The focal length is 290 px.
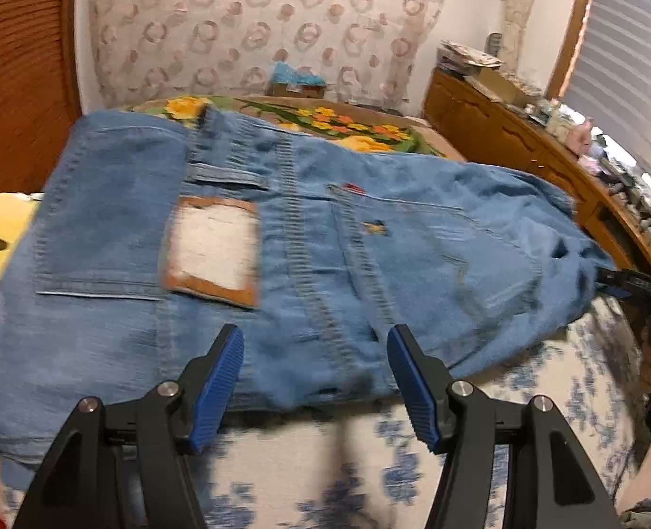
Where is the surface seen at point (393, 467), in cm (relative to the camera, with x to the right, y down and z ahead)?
(3.7, 11.0, 12.9)

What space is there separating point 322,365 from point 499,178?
33.1cm

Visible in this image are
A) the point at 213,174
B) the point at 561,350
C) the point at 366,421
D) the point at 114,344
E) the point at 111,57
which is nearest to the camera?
the point at 114,344

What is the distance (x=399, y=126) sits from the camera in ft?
3.95

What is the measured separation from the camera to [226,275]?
0.15m

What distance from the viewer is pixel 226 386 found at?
90 mm

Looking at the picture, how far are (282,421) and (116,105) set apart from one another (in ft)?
7.05

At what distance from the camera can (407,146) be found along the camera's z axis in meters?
1.05

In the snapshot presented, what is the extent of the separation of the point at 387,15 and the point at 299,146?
1.92 meters

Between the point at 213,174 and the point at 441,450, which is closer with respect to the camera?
the point at 441,450

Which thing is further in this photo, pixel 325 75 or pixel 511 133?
pixel 325 75

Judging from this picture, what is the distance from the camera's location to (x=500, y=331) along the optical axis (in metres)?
0.17

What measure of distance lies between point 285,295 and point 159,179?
120mm

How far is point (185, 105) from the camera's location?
37.06 inches

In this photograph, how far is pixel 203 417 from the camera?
6.8 cm

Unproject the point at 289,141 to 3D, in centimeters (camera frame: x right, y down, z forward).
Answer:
(-2.8, -9.7, 21.6)

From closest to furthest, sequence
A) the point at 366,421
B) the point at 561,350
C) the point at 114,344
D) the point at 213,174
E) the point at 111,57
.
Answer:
the point at 114,344 < the point at 366,421 < the point at 213,174 < the point at 561,350 < the point at 111,57

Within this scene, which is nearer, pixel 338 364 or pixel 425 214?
pixel 338 364

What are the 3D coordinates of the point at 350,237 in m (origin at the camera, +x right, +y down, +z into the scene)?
(0.016, -0.018, 0.195)

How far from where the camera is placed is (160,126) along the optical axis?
0.632 ft

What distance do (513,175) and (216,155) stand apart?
0.39 meters

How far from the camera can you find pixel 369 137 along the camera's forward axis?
1.03 metres

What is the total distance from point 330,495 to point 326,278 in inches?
4.84
